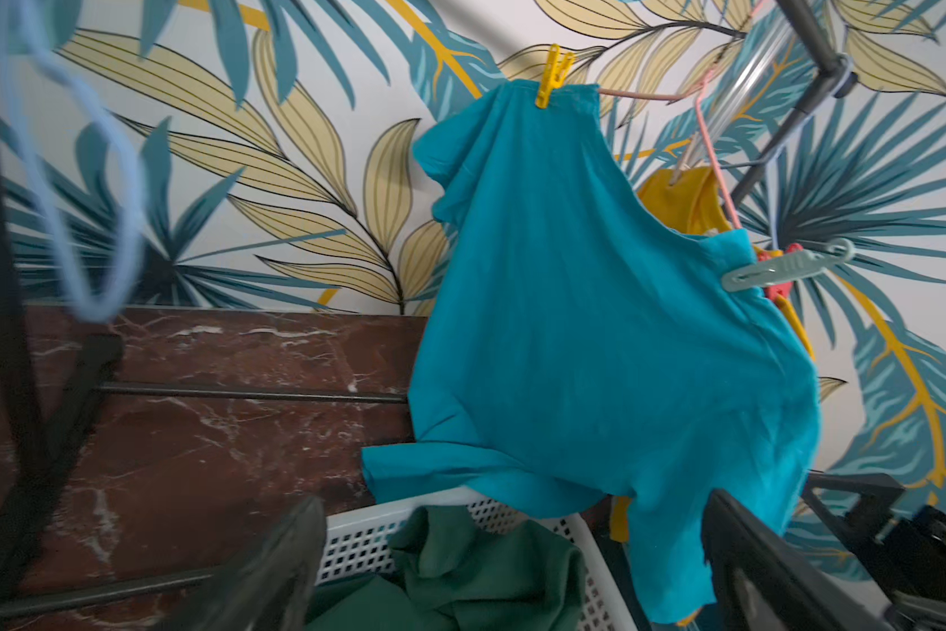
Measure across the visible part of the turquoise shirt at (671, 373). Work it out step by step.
Actual size: about 39.6 cm
Edges: (445, 275), (818, 437)
Size in pixels = sqrt((818 - 445)^2 + (437 - 275)^2) = 407 px
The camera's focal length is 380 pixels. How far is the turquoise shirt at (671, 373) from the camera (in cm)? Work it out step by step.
Distance = focal length * actual size / size in pixels = 380 * 39.6 / 407 = 37.0 cm
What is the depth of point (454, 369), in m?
0.539
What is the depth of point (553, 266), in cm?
40.2
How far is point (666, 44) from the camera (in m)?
0.692
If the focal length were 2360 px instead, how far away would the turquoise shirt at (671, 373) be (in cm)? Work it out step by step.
Distance = focal length * actual size / size in pixels = 2360 * 39.6 / 407 = 229.6 cm
